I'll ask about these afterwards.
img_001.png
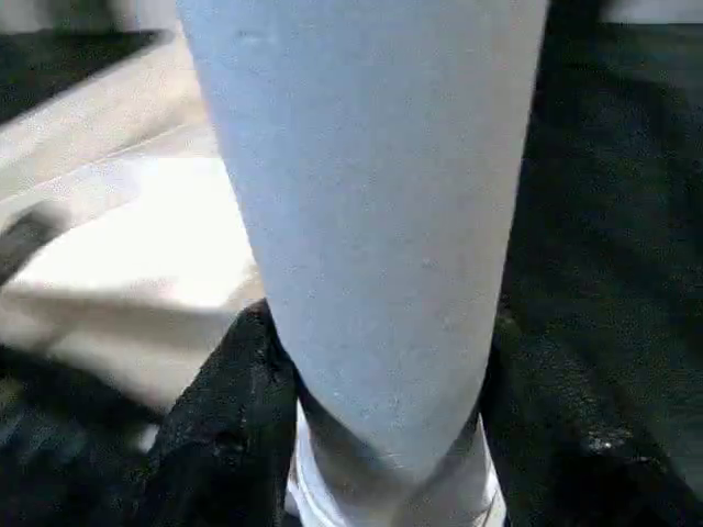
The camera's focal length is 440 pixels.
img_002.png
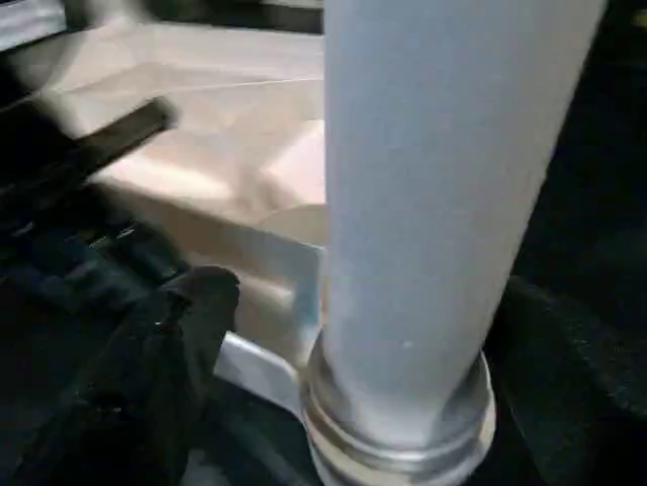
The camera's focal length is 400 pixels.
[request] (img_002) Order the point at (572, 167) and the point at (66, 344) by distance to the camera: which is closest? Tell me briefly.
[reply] The point at (66, 344), I think.
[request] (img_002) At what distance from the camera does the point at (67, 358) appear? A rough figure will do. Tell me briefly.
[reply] The camera is 175mm from the point at (67, 358).
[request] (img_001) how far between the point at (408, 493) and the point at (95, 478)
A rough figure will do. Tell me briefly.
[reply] Roughly 143mm in a straight line.
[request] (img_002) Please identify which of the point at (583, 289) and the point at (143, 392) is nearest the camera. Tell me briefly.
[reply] The point at (143, 392) is nearer.
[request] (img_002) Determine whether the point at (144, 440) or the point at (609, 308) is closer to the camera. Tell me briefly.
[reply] The point at (144, 440) is closest.
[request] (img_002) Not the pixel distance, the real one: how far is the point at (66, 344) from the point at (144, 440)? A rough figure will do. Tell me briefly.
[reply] Looks like 152mm.
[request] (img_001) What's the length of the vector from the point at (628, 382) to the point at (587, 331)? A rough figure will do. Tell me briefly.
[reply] 29mm
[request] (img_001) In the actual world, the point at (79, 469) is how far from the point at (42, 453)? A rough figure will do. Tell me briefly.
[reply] I'd say 21mm.
